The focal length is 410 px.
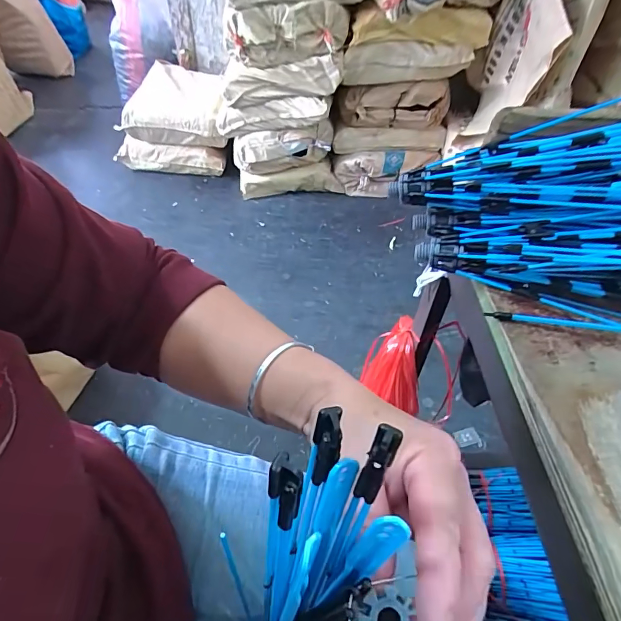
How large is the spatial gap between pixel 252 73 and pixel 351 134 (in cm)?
47.6

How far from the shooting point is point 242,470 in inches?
14.34

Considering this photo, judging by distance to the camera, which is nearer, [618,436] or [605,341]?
[618,436]

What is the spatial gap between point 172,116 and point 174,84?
0.30m

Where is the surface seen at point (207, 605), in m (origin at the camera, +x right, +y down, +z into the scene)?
(-0.077, 0.218, 0.302)

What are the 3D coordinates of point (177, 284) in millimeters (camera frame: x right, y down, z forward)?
(-91, -18, 280)

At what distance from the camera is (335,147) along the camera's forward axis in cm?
191.4

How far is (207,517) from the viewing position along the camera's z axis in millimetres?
325

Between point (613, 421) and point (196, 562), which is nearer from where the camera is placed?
point (613, 421)

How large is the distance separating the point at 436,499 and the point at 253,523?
0.684 feet

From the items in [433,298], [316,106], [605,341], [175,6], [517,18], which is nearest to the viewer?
[605,341]

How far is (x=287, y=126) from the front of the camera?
173.9 centimetres

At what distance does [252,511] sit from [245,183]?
1.69 meters

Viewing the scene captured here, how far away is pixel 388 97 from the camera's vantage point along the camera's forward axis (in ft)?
5.29

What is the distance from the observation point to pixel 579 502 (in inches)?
9.04

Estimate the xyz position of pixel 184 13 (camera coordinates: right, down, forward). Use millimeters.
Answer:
(-688, -1613, 2234)

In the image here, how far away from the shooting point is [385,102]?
1.63 m

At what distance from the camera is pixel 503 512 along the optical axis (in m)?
0.79

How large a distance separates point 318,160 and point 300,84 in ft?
1.16

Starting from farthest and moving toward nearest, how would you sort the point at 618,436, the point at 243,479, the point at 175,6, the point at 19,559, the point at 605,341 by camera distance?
the point at 175,6 → the point at 243,479 → the point at 605,341 → the point at 618,436 → the point at 19,559

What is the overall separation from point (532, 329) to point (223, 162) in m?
1.95

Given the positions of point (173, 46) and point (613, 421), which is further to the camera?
point (173, 46)

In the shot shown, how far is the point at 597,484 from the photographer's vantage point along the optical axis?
0.23m
